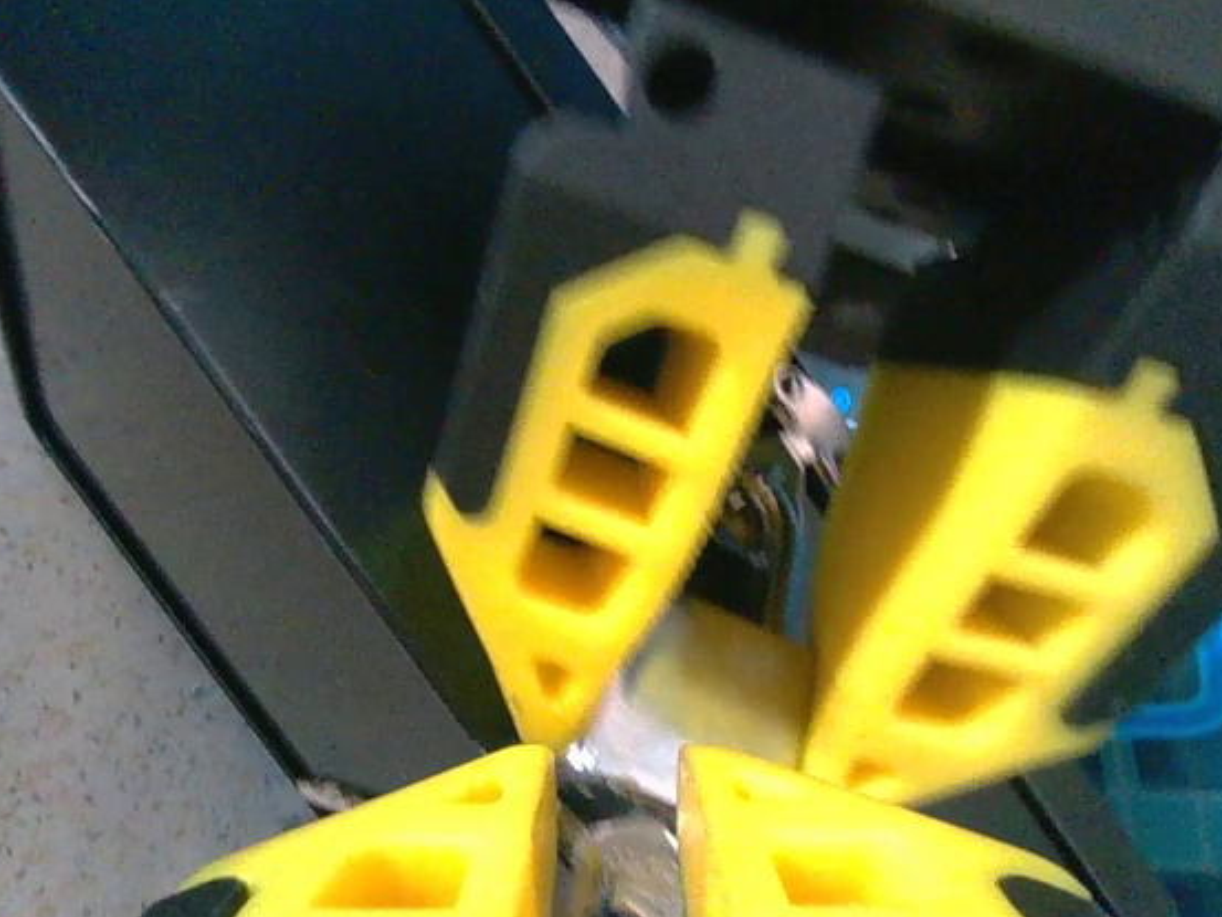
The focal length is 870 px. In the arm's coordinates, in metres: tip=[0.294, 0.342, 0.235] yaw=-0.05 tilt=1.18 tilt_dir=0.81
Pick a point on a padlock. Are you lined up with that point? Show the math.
Padlock: pixel (730, 690)
Going straight down, the gripper lands at: (573, 786)
Offset right in the picture ≈ 0.007 m
Offset up in the picture ≈ 0.010 m
Picture right, in the arm's axes = (cos(yaw), sin(yaw)) = (cos(-0.05), sin(-0.05)) = (0.999, -0.050)
Picture up, in the arm's axes = (-sin(yaw), cos(yaw)) = (0.050, 0.999)
Move = offset right · picture right + offset up · picture up = 0.007 · (0.999, -0.050) + 0.010 · (0.050, 0.999) = (0.007, 0.010) m
Target = tip + move = (0.294, 0.342) + (0.007, 0.010) = (0.301, 0.352) m
Distance to move = √(0.007² + 0.010²) = 0.012 m
Lined up (within 0.02 m)? 0.012 < 0.02, so yes
